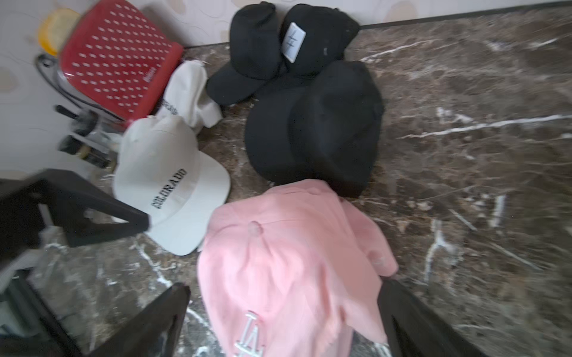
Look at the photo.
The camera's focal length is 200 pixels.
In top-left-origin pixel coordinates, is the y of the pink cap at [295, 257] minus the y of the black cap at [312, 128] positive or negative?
positive
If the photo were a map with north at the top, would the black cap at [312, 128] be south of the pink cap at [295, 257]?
no
